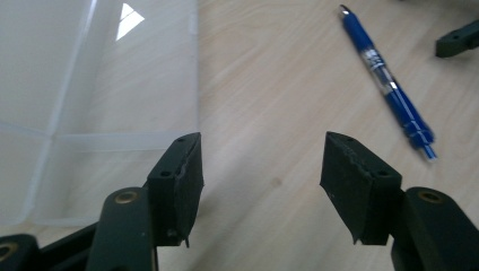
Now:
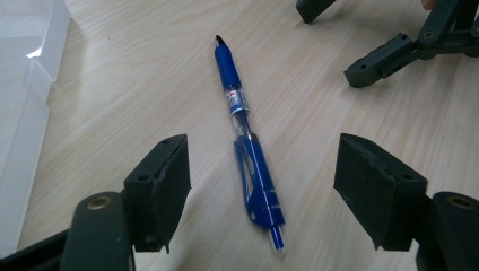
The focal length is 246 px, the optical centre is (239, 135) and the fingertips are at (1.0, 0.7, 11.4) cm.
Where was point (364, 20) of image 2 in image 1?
[453, 1]
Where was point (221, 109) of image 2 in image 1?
[327, 71]
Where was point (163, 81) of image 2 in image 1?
[278, 44]
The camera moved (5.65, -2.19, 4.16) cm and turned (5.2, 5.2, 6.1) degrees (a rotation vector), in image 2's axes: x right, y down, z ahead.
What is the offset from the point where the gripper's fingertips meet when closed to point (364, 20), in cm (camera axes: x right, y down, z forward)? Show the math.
Match in image 1: (453, 1)
Lens distortion: small
Corrected for the turn = (453, 1) rotated by (-5.2, -5.2, -6.1) degrees = (396, 18)
Shift in x = 396 − 364 = 32 px
Pixels from centre = 396 − 239 = 157 px
Depth = (focal length × move right − pixels from centre × move ahead) ÷ shift = (246 × 5.65 − 157 × 4.16) ÷ 32 = (1389.9 − 653.12) ÷ 32 = 736.78 ÷ 32 = 23.0 cm
Right of the camera ≈ 11.8 cm
Down from the camera ≈ -10.9 cm
Offset = (right, down, depth) − fingertips = (11.8, -10.9, 23.0) − (1.0, 0.7, 11.4) = (10.8, -11.6, 11.6) cm
Between the fingers? no
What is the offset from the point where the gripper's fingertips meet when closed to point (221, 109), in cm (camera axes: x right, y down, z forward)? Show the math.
Match in image 1: (327, 71)
Lens distortion: small
Corrected for the turn = (327, 71) rotated by (-5.2, -5.2, -6.1) degrees = (295, 88)
Shift in x = 295 − 221 = 74 px
Pixels from centre = 295 − 239 = 56 px
Depth = (focal length × move right − pixels from centre × move ahead) ÷ shift = (246 × 5.65 − 56 × 4.16) ÷ 74 = (1389.9 − 232.96) ÷ 74 = 1156.94 ÷ 74 = 15.6 cm
Right of the camera = (x − centre x) × depth ÷ focal length = (221 − 239) × 15.6 ÷ 246 = -1.1 cm
Down from the camera = (y − centre y) × depth ÷ focal length = (109 − 135) × 15.6 ÷ 246 = -1.6 cm
Offset = (right, down, depth) − fingertips = (-1.1, -1.6, 15.6) − (1.0, 0.7, 11.4) = (-2.1, -2.3, 4.2) cm
Between the fingers? no
